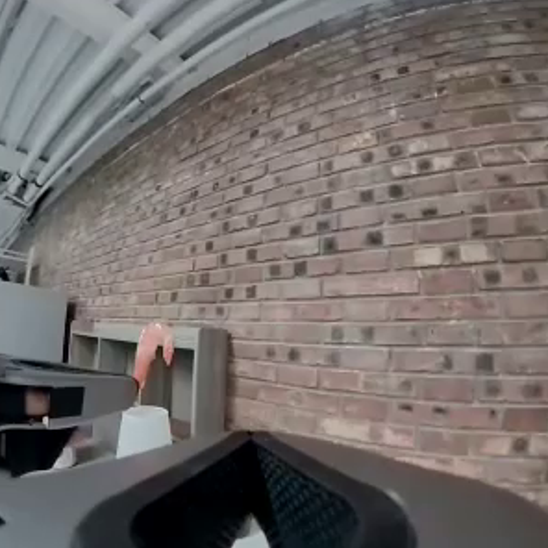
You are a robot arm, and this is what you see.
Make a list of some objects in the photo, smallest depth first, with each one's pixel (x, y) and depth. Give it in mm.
pink flamingo: [158, 334]; 220 mm
grey shelf: [191, 387]; 907 mm

